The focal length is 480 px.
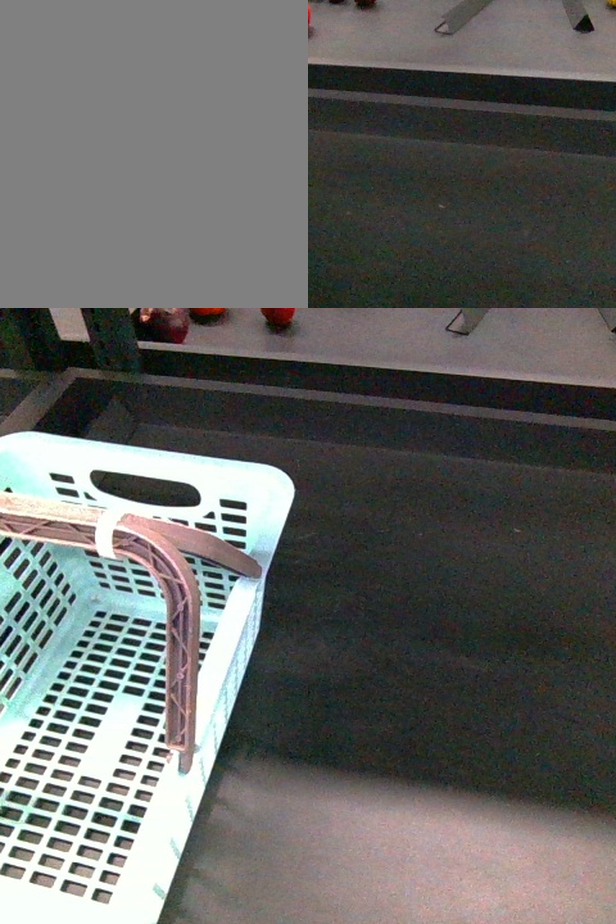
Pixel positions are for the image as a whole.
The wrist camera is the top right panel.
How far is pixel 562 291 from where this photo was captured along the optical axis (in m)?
0.590

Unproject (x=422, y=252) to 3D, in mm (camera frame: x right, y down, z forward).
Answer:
(-52, 127, 628)

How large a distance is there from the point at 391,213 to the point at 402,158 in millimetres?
126

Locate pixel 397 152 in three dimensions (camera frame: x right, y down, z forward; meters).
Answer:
(-0.108, -0.003, 0.790)

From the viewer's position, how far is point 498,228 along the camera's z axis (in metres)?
0.666

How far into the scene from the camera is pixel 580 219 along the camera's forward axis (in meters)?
0.684

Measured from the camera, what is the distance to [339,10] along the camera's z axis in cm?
126.7

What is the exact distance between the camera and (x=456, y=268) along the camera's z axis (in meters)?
0.610

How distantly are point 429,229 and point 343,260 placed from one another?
0.401 ft

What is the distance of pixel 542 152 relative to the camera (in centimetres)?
80.1

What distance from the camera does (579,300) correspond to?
22.91 inches

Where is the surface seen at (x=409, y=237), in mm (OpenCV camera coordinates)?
(-72, 112, 646)

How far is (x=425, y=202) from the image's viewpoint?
0.701 meters

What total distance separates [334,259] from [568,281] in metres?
0.293

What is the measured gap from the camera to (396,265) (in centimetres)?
61.1
